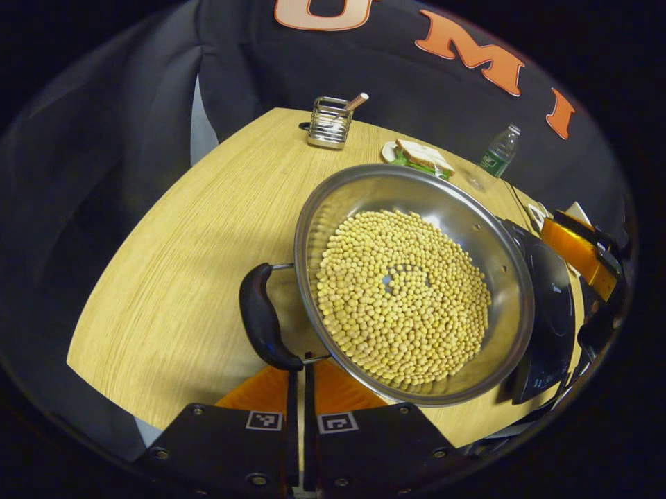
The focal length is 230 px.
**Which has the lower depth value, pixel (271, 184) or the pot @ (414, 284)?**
The pot @ (414, 284)

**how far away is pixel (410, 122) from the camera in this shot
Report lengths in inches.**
20.5 in

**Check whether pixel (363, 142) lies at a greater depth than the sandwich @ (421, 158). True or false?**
True

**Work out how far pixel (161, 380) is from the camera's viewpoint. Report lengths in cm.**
10.9 cm

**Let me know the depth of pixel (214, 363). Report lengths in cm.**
13.6 cm

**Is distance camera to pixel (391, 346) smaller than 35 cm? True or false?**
True

